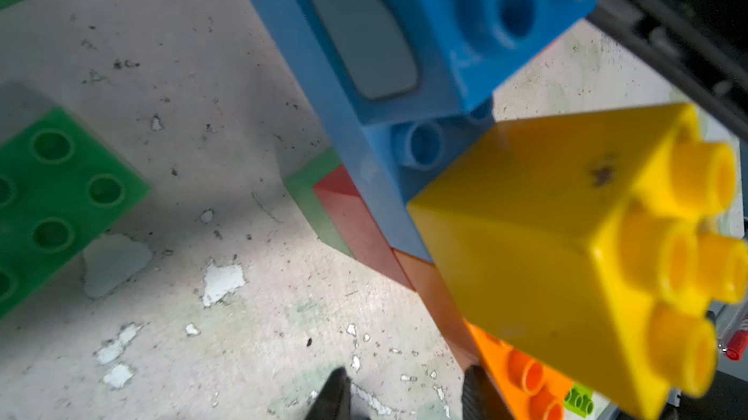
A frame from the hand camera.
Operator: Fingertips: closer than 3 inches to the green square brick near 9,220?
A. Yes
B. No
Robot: B
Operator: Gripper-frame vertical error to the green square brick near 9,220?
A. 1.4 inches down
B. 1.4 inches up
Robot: B
